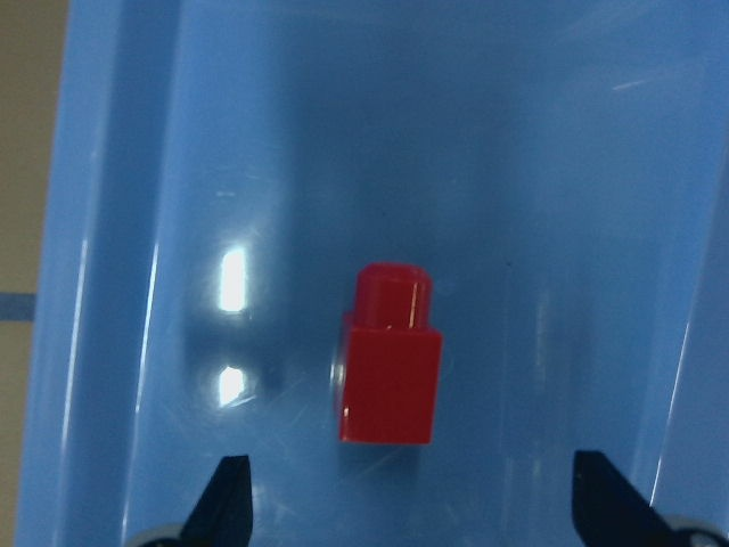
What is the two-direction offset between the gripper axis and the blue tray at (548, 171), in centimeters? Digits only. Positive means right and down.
(6, -9)

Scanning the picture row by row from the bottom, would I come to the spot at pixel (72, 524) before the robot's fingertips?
yes

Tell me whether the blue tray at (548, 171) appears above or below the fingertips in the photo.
above

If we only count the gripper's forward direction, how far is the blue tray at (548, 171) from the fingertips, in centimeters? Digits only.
5

